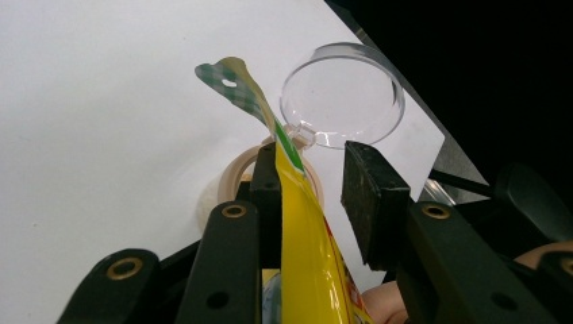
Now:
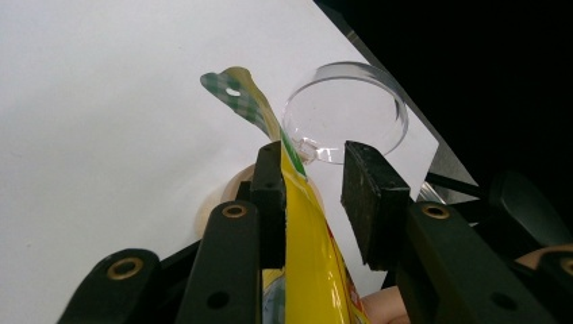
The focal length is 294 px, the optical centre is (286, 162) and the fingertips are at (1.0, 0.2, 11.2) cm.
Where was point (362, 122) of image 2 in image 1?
[359, 104]
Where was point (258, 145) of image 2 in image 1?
[257, 135]
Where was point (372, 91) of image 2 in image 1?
[368, 71]
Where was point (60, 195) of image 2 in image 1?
[65, 178]
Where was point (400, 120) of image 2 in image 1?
[397, 104]
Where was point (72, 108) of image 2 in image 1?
[77, 96]
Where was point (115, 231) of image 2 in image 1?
[117, 215]
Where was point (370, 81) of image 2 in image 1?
[367, 61]
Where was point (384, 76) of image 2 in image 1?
[380, 56]
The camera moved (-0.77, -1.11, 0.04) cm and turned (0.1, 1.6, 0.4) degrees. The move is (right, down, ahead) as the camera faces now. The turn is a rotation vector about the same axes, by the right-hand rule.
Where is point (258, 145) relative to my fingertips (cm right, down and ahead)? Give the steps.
In image 1: (257, 135)
Lens distortion: small
Corrected for the turn = (257, 135) rotated by (-0.1, -1.6, -0.4) degrees = (249, 136)
Disparity in x = 249 - 258 = -9 px, too small to triangulate
Depth ≈ 32.2 cm
Right of the camera = (x - centre x) · depth / focal length = (258 - 286) · 32.2 / 294 = -3.1 cm
Down from the camera = (y - centre y) · depth / focal length = (145 - 162) · 32.2 / 294 = -1.9 cm
Offset = (right, down, depth) - fingertips = (-3.1, -1.9, 32.2) - (1.0, 0.2, 11.2) = (-4.1, -2.1, 21.0) cm
Between the fingers? no
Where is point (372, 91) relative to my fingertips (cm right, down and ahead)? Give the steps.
In image 1: (368, 71)
Lens distortion: small
Corrected for the turn = (368, 71) rotated by (-0.1, -1.6, -0.4) degrees = (359, 72)
Disparity in y = 72 - 91 = -19 px
Pixels from centre = 72 - 162 = -90 px
Depth = (focal length · move down - pixels from centre · move ahead) / disparity = (294 · (-1.11) - (-90) · 0.04) / (-19) = (-326.34 - (-3.6)) / (-19) = -322.74 / (-19) = 17.0 cm
Right of the camera = (x - centre x) · depth / focal length = (372 - 286) · 17.0 / 294 = 5.0 cm
Down from the camera = (y - centre y) · depth / focal length = (91 - 162) · 17.0 / 294 = -4.1 cm
Offset = (right, down, depth) - fingertips = (5.0, -4.1, 17.0) - (1.0, 0.2, 11.2) = (4.0, -4.3, 5.8) cm
Between the fingers? no
